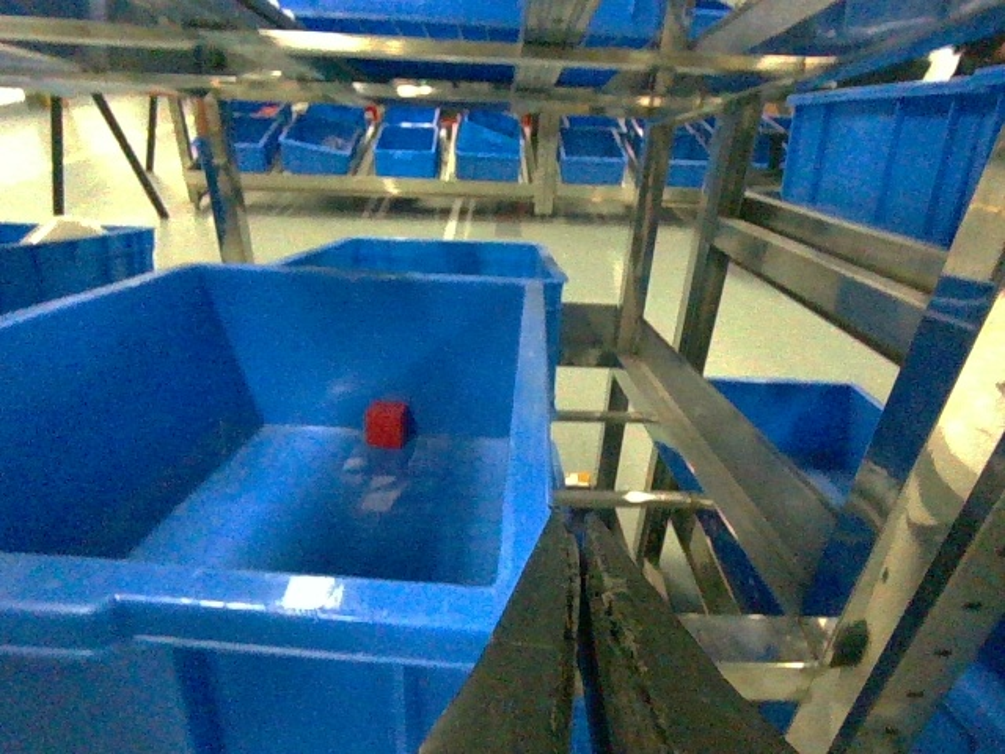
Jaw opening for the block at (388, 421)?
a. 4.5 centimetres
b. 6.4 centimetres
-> a. 4.5 centimetres
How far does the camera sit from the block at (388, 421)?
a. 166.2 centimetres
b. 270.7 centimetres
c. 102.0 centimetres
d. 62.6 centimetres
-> d. 62.6 centimetres
